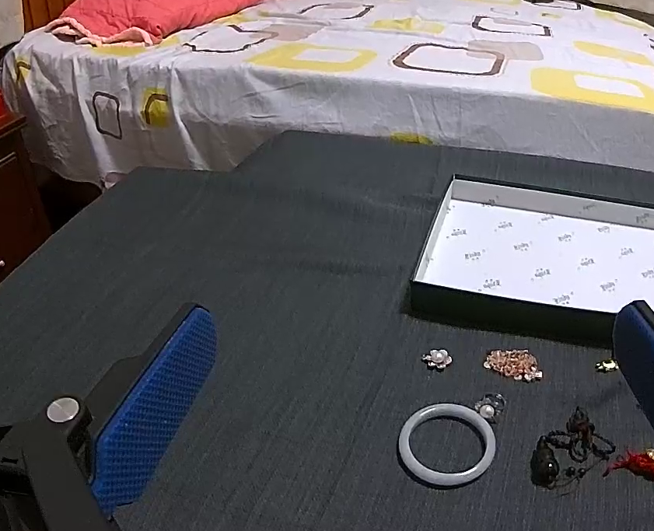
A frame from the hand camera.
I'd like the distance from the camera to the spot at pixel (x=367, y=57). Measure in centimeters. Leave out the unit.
89.8
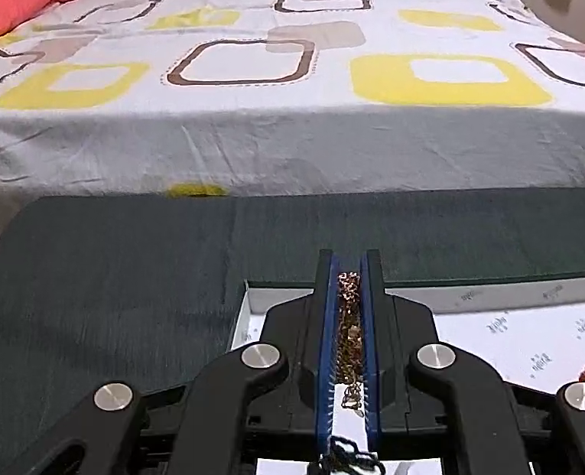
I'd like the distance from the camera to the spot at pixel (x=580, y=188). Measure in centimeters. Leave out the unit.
51.0
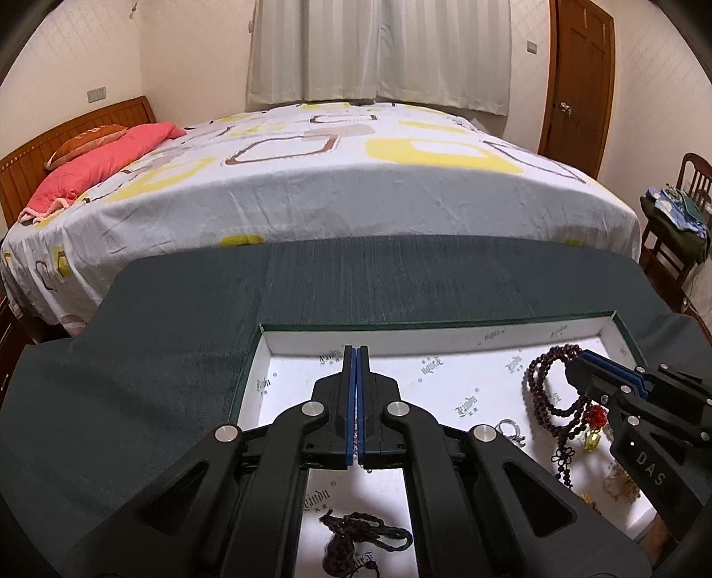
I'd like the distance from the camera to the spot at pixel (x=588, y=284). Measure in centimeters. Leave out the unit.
28.0
